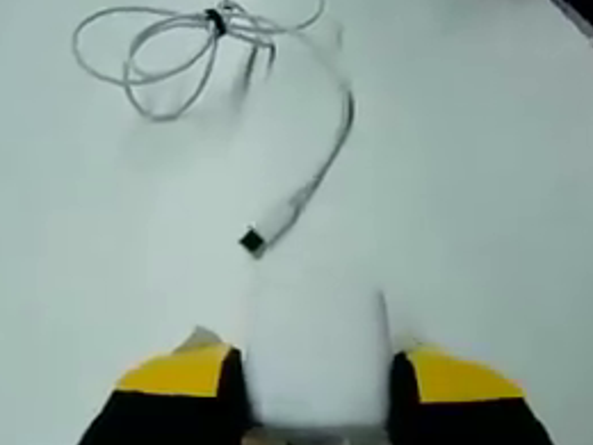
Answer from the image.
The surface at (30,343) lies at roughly 0.155m from the camera.
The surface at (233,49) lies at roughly 0.284m from the camera.
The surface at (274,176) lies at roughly 0.201m from the camera.
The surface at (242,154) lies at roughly 0.214m from the camera.
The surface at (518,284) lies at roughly 0.151m from the camera.
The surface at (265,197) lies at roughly 0.194m from the camera.
